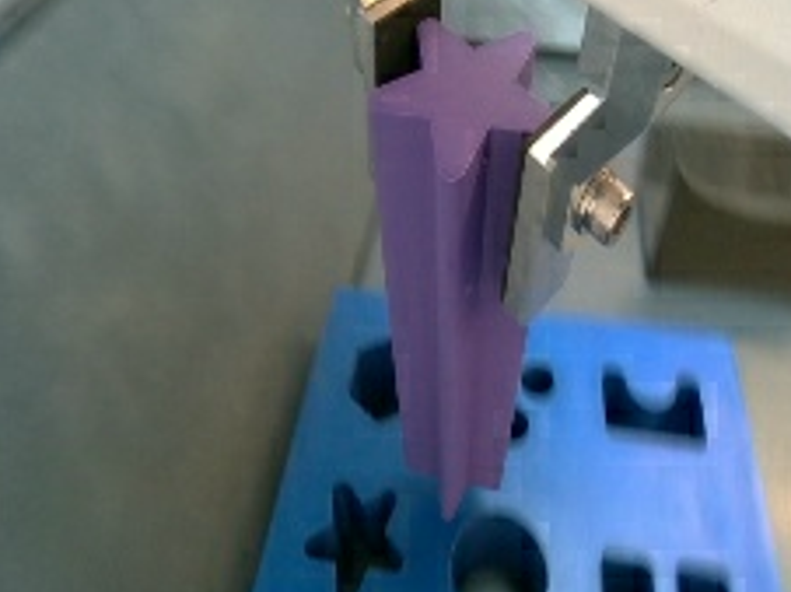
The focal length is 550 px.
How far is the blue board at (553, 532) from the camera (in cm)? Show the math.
Real span ≈ 22.9 cm
Edge pixels: (271, 532), (768, 532)
Span in the image = 768 - 271 = 497 px
Depth = focal length · real span / span in the image = 550 · 22.9 / 497 = 25.3 cm
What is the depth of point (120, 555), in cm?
23.9
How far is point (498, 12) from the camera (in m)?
0.546
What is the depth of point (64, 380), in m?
0.240
